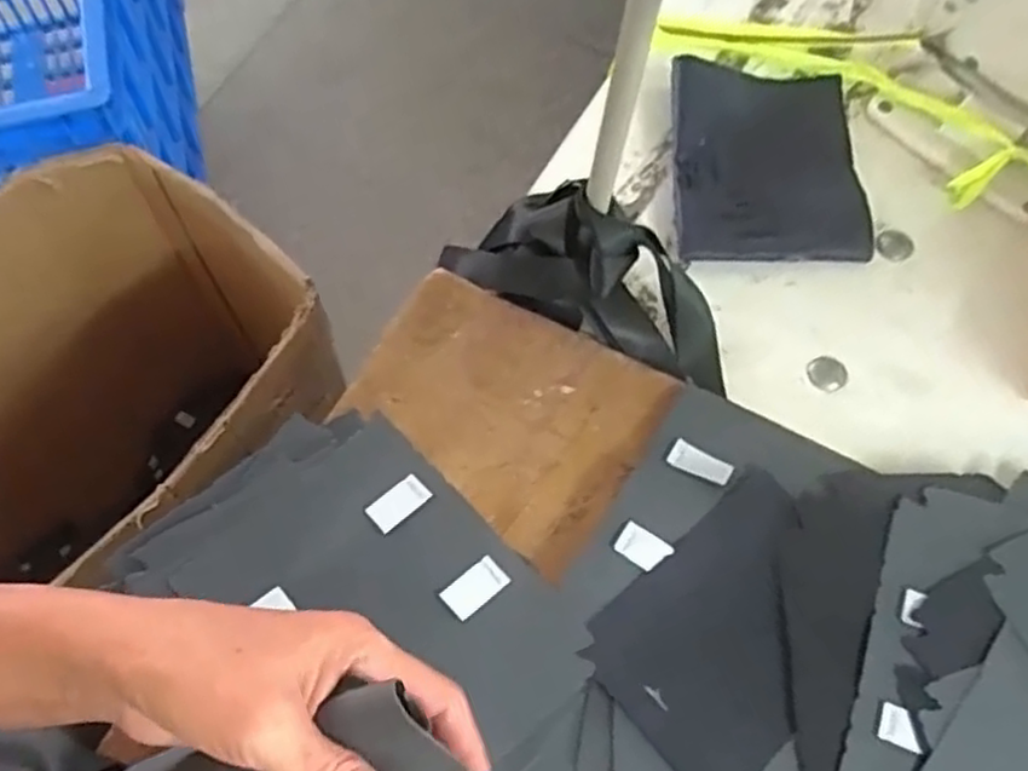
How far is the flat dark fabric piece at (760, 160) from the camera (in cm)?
59.1
